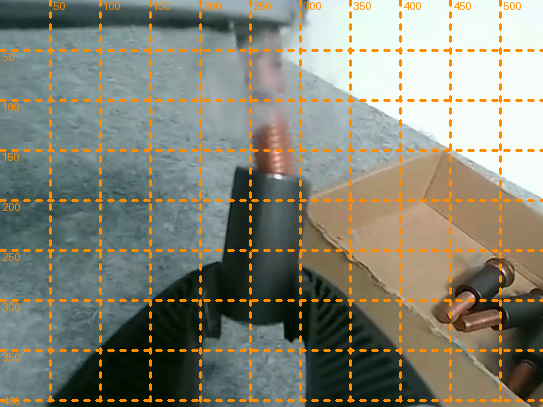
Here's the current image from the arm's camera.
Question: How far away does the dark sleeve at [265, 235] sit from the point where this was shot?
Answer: about 4.4 in

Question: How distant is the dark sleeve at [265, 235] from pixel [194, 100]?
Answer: about 14.6 in

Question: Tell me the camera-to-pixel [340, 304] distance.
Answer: about 4.3 in

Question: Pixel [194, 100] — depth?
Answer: about 18.1 in

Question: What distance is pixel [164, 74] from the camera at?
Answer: about 19.2 in

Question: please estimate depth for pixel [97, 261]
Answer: about 10.7 in

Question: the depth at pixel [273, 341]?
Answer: about 10.3 in

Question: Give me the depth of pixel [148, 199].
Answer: about 12.8 in

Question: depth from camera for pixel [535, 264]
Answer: about 12.8 in

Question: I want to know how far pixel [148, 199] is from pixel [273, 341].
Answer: about 5.2 in

